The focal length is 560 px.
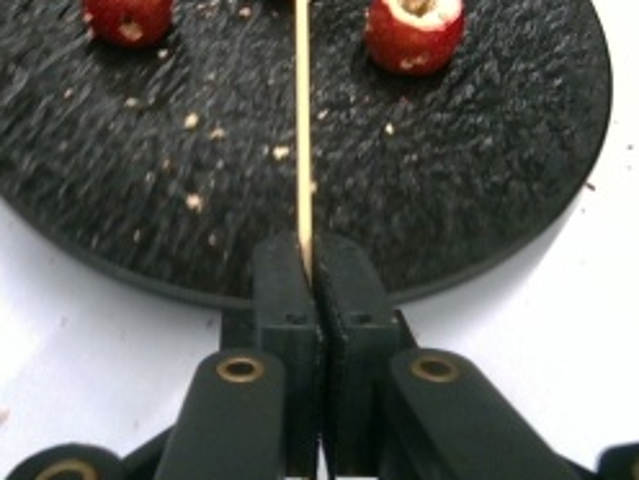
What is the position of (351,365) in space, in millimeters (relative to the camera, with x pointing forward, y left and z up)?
(77, -4, -17)

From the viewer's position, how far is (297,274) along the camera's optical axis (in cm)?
9.2

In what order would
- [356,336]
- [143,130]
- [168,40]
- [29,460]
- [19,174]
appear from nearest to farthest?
[29,460] < [356,336] < [19,174] < [143,130] < [168,40]

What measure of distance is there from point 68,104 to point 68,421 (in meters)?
0.093

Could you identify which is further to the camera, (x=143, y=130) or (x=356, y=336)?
(x=143, y=130)

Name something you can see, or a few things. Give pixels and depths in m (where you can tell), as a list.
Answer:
- thin wooden skewer (300, 94)
- black plate (91, 171): 0.150 m

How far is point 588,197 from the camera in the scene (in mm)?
191

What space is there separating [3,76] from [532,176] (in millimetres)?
158

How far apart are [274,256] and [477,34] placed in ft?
0.463

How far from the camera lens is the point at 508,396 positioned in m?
0.155

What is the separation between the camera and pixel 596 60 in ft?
0.619

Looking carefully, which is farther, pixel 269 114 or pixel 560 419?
pixel 269 114

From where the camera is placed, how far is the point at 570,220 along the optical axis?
0.185m

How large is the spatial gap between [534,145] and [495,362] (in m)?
0.065

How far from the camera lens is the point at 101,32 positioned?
17.2 centimetres

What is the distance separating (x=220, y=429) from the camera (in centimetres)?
6.0

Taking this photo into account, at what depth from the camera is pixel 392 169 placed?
17.1 cm

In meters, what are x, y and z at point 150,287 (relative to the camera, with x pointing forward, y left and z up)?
(0.129, 0.040, -0.011)
